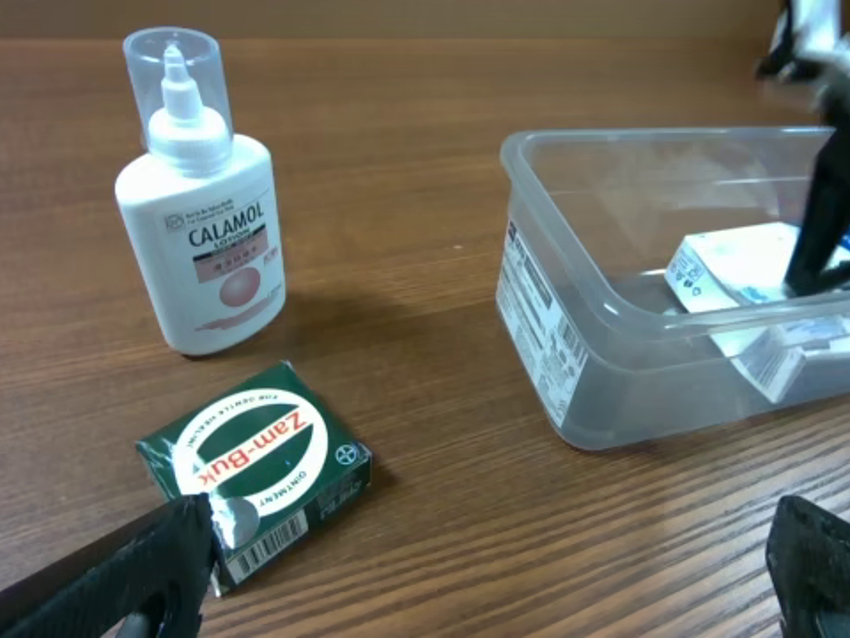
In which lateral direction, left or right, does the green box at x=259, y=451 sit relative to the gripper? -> left
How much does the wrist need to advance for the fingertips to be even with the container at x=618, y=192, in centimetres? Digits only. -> 24.1
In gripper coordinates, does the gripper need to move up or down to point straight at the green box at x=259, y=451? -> down
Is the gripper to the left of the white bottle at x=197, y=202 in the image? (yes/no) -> no
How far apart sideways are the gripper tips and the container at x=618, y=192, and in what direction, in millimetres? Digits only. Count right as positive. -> 66
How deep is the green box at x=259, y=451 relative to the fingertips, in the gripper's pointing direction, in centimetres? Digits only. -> 10.1
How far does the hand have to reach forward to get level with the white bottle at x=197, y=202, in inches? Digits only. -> 5.7
